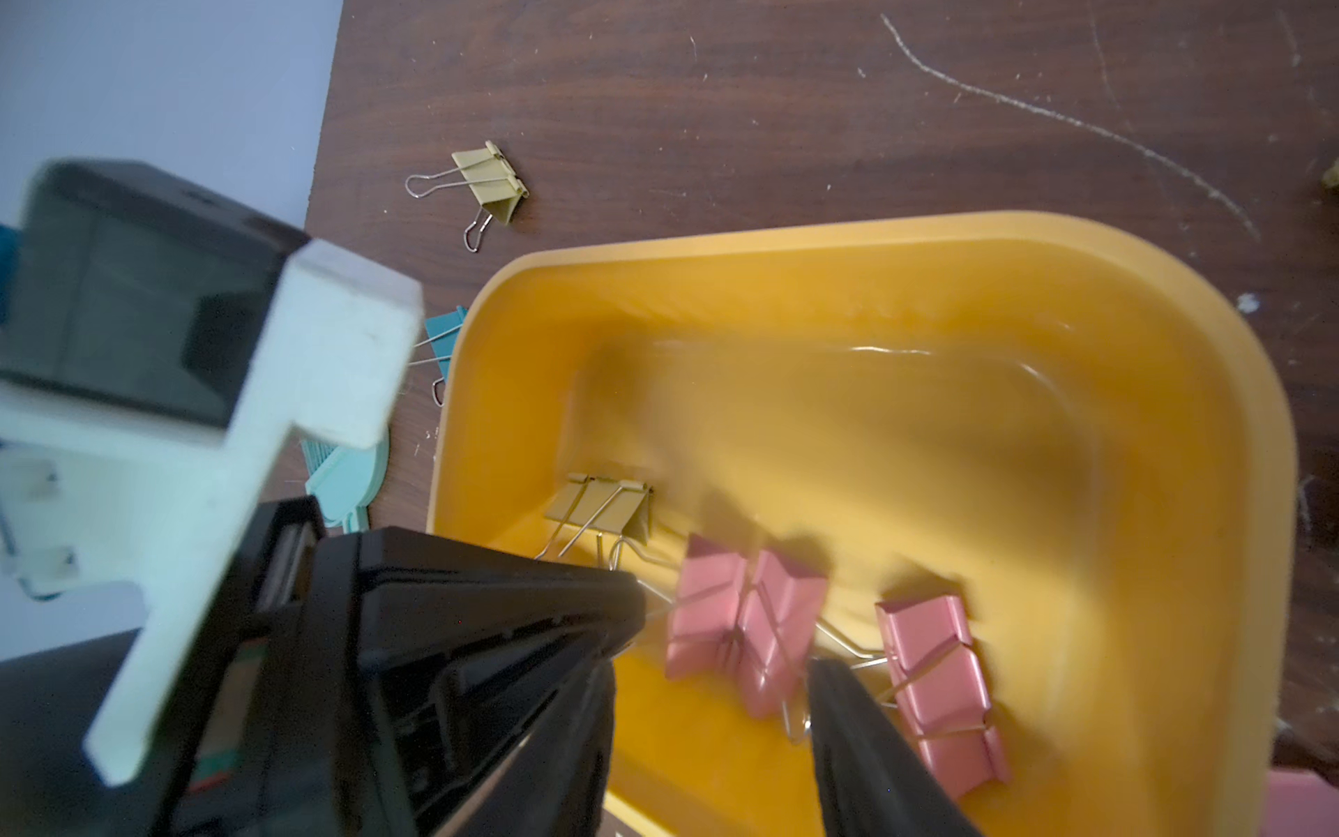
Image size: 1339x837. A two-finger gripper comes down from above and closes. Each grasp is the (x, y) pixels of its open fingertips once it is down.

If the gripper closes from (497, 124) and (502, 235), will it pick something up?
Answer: Yes

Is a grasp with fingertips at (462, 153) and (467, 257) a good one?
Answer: No

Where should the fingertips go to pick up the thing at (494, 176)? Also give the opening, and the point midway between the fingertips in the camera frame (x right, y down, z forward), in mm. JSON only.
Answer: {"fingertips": [[486, 132], [503, 237]], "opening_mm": 81, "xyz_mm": [-126, -146, 308]}

